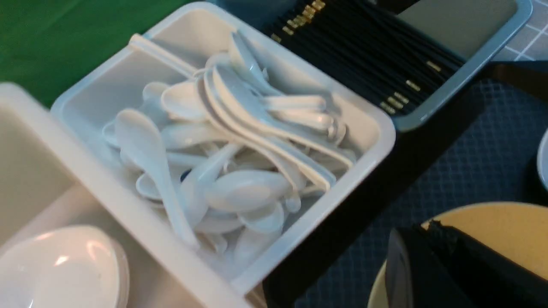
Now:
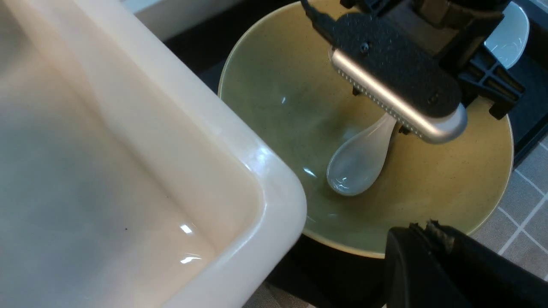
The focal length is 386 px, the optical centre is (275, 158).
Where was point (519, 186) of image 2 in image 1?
out of view
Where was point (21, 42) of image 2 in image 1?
[151, 266]
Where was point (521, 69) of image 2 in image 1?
out of view
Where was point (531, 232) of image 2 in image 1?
out of view
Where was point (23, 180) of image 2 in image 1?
out of view
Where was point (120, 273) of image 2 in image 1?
out of view
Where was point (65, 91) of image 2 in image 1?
out of view
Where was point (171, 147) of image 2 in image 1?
out of view
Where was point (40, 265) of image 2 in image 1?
out of view
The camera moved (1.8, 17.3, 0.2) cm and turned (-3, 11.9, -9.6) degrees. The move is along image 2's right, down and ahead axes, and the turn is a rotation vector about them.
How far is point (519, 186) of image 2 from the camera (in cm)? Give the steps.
In image 1: out of view, so can't triangulate
Estimated depth ≈ 38.8 cm
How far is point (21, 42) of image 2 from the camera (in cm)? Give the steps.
In image 1: (151, 266)
Lens distortion: small
With the camera's turn undone = (151, 266) rotated by (3, -11.9, 9.6) degrees = (41, 223)
Parallax in y = 223 - 42 = 181 px
Pixels from centre = 223 - 158 = 65 px
Depth = (focal length · move down - pixels from centre · move ahead) / parallax = (386 · 17.3 - 65 · 0.2) / 181 = (6677.8 - 13) / 181 = 6664.8 / 181 = 36.8 cm
